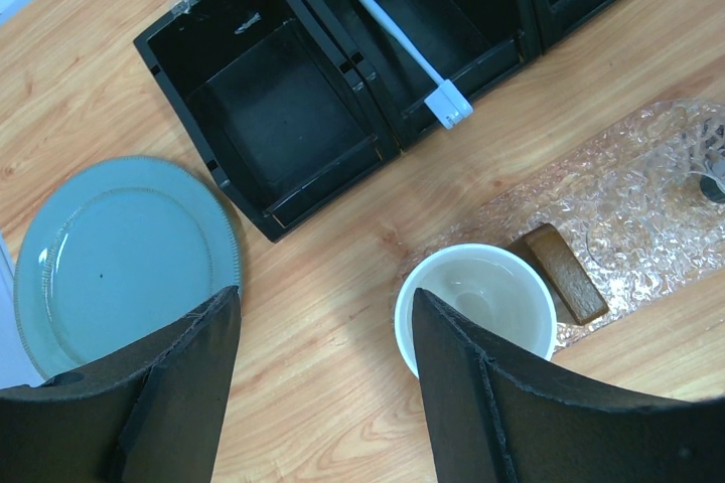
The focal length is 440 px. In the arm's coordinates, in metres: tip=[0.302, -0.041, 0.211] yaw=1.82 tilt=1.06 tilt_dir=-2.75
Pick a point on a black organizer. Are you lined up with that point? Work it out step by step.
Black organizer: at (295, 88)
Going straight down, the gripper lands at: (388, 304)
Error right in the image ≈ -0.078 m
Error up in the image ≈ 0.186 m
Image right, in the arm's axes = (cos(yaw), sin(yaw)) = (cos(1.82), sin(1.82)) = (-0.247, 0.969)
Image up, in the arm's axes = (-sin(yaw), cos(yaw)) = (-0.969, -0.247)
Move = error right × image right + error up × image up = -0.078 × (-0.247, 0.969) + 0.186 × (-0.969, -0.247) = (-0.161, -0.122) m
New position = tip + move = (0.302, -0.041) + (-0.161, -0.122) = (0.141, -0.163) m
Length of the move = √((-0.161)² + (-0.122)²) = 0.202 m
Lined up (within 0.02 m)? 0.202 ≥ 0.02, so no
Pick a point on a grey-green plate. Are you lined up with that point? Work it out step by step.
Grey-green plate: at (130, 252)
Going straight down, the gripper lands at: (388, 304)
Error right in the image ≈ -0.229 m
Error up in the image ≈ 0.045 m
Image right, in the arm's axes = (cos(yaw), sin(yaw)) = (cos(1.82), sin(1.82)) = (-0.247, 0.969)
Image up, in the arm's axes = (-sin(yaw), cos(yaw)) = (-0.969, -0.247)
Move = error right × image right + error up × image up = -0.229 × (-0.247, 0.969) + 0.045 × (-0.969, -0.247) = (0.013, -0.233) m
New position = tip + move = (0.302, -0.041) + (0.013, -0.233) = (0.315, -0.274) m
Length of the move = √(0.013² + (-0.233)²) = 0.233 m
Lined up (within 0.02 m)? 0.233 ≥ 0.02, so no
